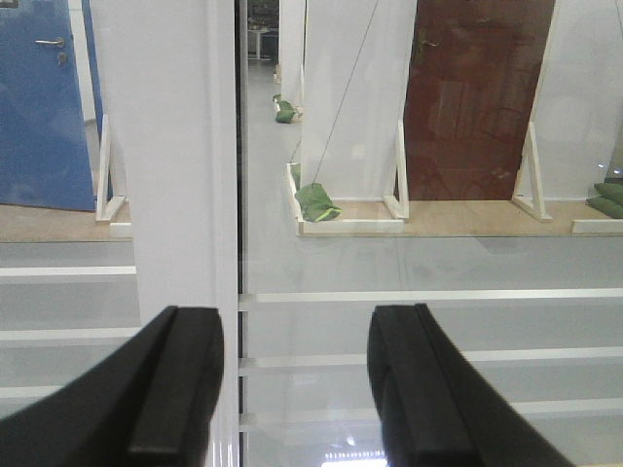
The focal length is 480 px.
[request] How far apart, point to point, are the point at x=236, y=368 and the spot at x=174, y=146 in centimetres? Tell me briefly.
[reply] 19.7 cm
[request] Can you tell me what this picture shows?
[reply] Two dark gripper fingers point towards an indoor display with a blue door, a brown door, white panels and supports, some green leaves and pale horizontal strips in front.
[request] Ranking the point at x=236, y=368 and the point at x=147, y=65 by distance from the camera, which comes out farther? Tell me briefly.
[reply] The point at x=236, y=368.
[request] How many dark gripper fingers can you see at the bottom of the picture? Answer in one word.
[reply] Two
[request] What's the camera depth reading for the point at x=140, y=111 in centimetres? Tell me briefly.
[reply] I'd estimate 33.3 cm.
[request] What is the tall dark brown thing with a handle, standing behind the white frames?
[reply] It is a brown door.
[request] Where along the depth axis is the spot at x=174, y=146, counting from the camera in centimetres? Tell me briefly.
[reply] 34.3 cm, roughly.
